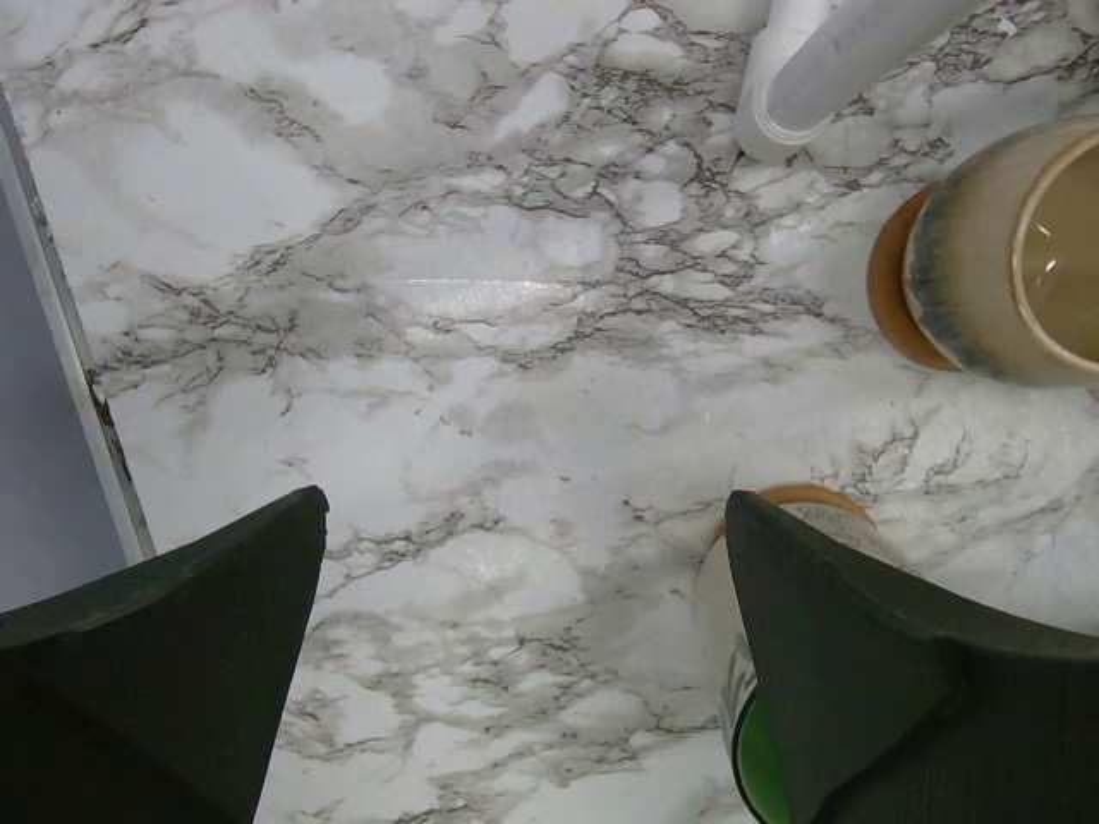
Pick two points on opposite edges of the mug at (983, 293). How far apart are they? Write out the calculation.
Real span: about 8.4 cm
Opposite edges: (983, 150), (983, 375)
Span in pixels = 375 - 150 = 225 px
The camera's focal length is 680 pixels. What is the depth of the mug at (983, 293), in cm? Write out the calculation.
Distance from the camera = focal length * real span / span in pixels = 680 * 8.4 / 225 = 25.4 cm
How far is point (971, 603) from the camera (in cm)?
8.5
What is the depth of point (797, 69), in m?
0.224
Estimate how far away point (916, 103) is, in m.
0.305
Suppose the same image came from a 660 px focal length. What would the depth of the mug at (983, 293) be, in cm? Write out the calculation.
Distance from the camera = focal length * real span / span in pixels = 660 * 8.4 / 225 = 24.6 cm
